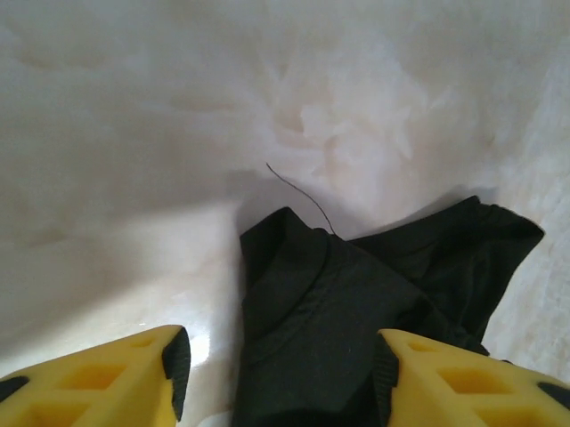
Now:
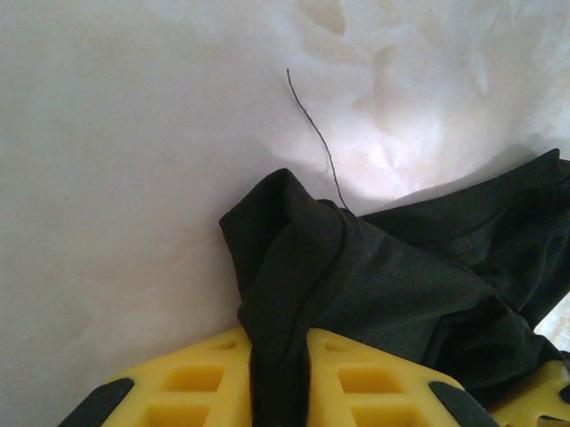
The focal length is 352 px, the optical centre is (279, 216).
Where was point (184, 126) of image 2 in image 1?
[207, 191]
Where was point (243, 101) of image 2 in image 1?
[242, 175]
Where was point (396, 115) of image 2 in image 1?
[343, 178]
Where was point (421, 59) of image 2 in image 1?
[358, 141]
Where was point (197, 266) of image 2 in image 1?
[212, 277]
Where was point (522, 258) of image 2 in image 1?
[456, 280]
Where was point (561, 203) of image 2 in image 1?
[482, 237]
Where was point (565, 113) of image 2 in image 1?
[482, 170]
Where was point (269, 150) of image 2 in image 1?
[258, 204]
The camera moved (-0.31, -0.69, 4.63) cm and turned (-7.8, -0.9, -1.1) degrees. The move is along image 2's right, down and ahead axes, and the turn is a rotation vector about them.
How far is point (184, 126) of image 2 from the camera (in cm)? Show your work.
Match in image 1: (207, 191)
Lens distortion: small
Without the rotation = (207, 191) rotated by (7.8, 0.9, 1.1) degrees = (212, 141)
Parallax in x = 212 - 184 = 28 px
Pixels from centre = 212 - 279 = -67 px
Depth = (focal length * move right - pixels from centre * move ahead) / parallax = (352 * (-0.31) - (-67) * 4.63) / 28 = (-109.12 - (-310.21)) / 28 = 201.09 / 28 = 7.2 cm
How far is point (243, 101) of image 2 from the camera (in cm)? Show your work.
Match in image 1: (242, 175)
Lens distortion: small
Without the rotation = (242, 175) rotated by (7.8, 0.9, 1.1) degrees = (248, 125)
Parallax in y = 125 - 101 = 24 px
Pixels from centre = 125 - 216 = -91 px
Depth = (focal length * move down - pixels from centre * move ahead) / parallax = (352 * (-0.69) - (-91) * 4.63) / 24 = (-242.88 - (-421.33)) / 24 = 178.45 / 24 = 7.4 cm
